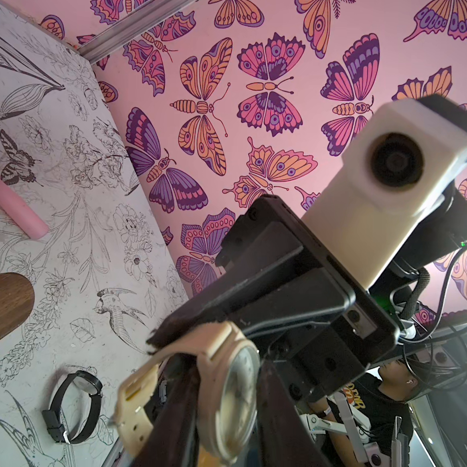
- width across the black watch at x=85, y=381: 2.6 in.
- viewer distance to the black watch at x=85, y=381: 14.4 in.
